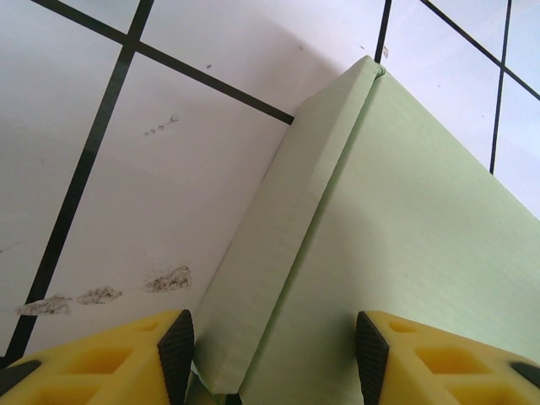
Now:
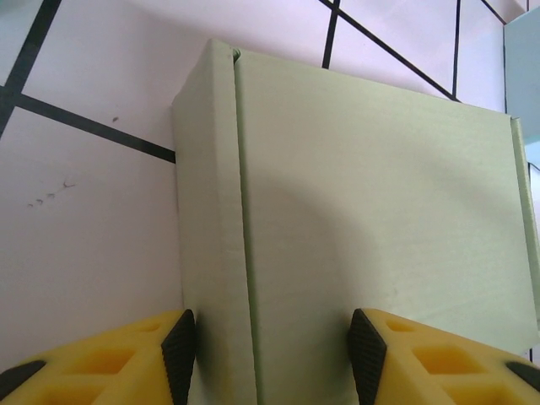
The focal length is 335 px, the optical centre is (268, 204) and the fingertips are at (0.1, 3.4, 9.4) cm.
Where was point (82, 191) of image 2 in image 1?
[184, 125]
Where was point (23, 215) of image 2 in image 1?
[138, 143]
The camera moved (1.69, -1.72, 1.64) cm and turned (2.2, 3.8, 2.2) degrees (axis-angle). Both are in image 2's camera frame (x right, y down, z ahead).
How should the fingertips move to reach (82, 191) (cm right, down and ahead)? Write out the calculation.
In image 1: (184, 125)
Lens distortion: small
Corrected for the turn = (184, 125) rotated by (-2.2, -3.8, -2.2) degrees = (158, 141)
Parallax in x = 158 - 82 = 76 px
Pixels from centre = 158 - 268 = -110 px
Depth = (focal length × move right - pixels from centre × move ahead) / parallax = (335 × 1.69 - (-110) × 1.64) / 76 = (566.15 - (-180.4)) / 76 = 746.55 / 76 = 9.8 cm
Right of the camera = (x - centre x) × depth / focal length = (82 - 268) × 9.8 / 335 = -5.4 cm
Down from the camera = (y - centre y) × depth / focal length = (191 - 204) × 9.8 / 335 = -0.4 cm
From the fingertips = (right, down, depth) - fingertips = (-5.4, -0.4, 9.8) - (0.1, 3.4, 9.4) = (-5.5, -3.8, 0.4) cm
Between the fingers? no
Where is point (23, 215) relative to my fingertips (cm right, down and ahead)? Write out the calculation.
In image 1: (138, 143)
Lens distortion: small
Corrected for the turn = (138, 143) rotated by (-2.2, -3.8, -2.2) degrees = (111, 160)
Parallax in x = 111 - 23 = 88 px
Pixels from centre = 111 - 268 = -157 px
Depth = (focal length × move right - pixels from centre × move ahead) / parallax = (335 × 1.69 - (-157) × 1.64) / 88 = (566.15 - (-257.48)) / 88 = 823.63 / 88 = 9.4 cm
Right of the camera = (x - centre x) × depth / focal length = (23 - 268) × 9.4 / 335 = -6.9 cm
Down from the camera = (y - centre y) × depth / focal length = (215 - 204) × 9.4 / 335 = 0.3 cm
From the fingertips = (right, down, depth) - fingertips = (-6.9, 0.3, 9.4) - (0.1, 3.4, 9.4) = (-7.0, -3.1, 0.0) cm
Between the fingers? no
